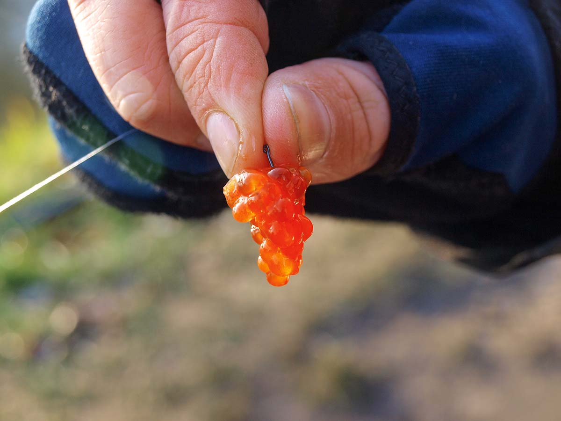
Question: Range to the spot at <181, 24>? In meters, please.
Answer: It's about 0.158 m away.

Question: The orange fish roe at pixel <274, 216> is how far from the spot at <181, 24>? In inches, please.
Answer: Best guess: 1.7 in.

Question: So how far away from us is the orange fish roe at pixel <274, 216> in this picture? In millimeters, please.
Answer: Its depth is about 153 mm.

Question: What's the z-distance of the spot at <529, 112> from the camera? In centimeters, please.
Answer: The camera is 18.4 cm from the spot at <529, 112>.

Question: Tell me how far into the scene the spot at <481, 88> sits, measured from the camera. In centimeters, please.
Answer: Its depth is about 17.8 cm.

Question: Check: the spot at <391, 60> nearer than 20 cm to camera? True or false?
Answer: True

